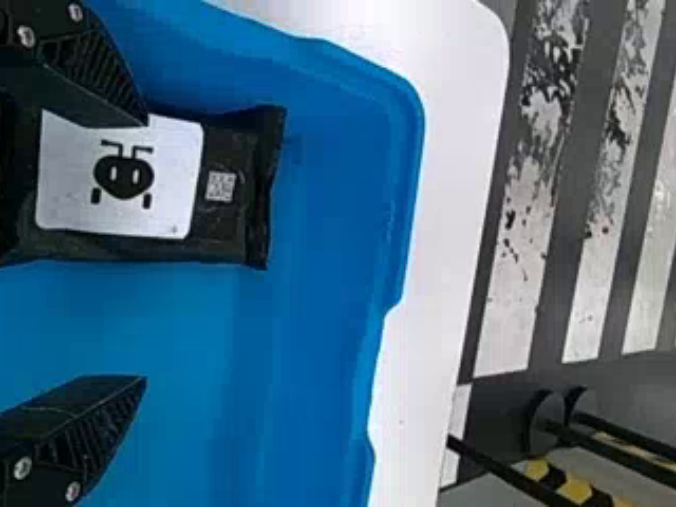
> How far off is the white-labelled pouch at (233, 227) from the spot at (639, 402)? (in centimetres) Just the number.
362.4
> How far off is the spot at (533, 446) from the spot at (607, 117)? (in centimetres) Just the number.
158.9
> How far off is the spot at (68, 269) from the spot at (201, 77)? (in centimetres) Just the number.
11.1
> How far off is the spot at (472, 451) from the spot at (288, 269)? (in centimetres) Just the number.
154.3
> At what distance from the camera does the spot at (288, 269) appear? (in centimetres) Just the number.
29.1
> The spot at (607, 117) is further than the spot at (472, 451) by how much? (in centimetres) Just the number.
62.5
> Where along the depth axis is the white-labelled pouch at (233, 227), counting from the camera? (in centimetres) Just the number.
23.2
